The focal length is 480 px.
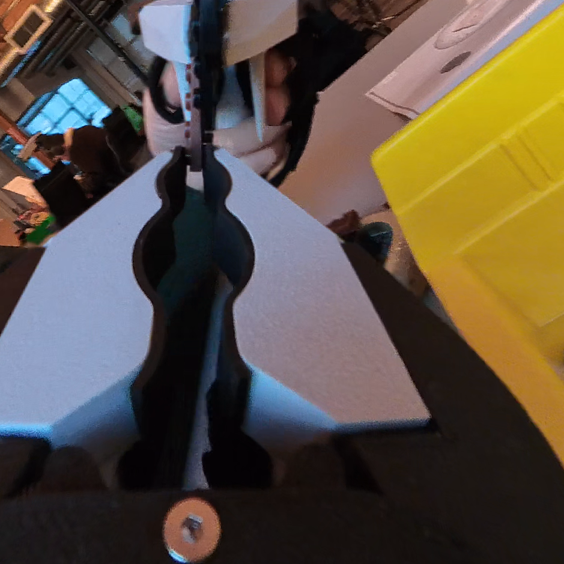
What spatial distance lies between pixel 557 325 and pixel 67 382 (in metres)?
0.205

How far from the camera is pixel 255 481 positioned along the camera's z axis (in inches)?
10.67

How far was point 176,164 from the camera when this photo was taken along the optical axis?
0.381ft

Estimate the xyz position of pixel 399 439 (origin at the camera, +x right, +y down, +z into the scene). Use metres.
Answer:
(0.014, 0.019, 0.071)

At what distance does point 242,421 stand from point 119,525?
1.25 inches

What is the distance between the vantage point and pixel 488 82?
7.16 inches

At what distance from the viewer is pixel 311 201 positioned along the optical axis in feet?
1.567

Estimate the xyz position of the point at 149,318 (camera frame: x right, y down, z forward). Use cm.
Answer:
(-2.3, 0.5, 7.9)

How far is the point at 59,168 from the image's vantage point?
2.596 m

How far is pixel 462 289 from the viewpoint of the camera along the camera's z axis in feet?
0.643

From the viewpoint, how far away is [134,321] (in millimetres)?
78

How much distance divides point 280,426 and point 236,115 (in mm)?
188

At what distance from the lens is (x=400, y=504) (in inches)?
2.40

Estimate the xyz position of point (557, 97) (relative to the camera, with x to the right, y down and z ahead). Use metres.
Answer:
(0.096, -0.069, 0.184)

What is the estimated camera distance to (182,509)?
0.186 ft
